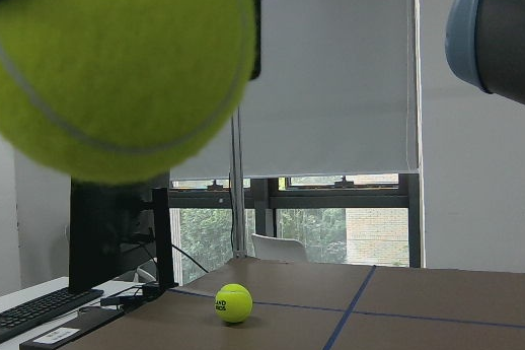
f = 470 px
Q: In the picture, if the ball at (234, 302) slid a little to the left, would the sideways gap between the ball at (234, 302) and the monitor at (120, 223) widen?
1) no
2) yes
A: 1
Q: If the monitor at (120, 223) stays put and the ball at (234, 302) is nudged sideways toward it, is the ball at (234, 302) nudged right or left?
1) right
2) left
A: 2
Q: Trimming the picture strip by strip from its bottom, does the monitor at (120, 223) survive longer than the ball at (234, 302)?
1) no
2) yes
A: 2
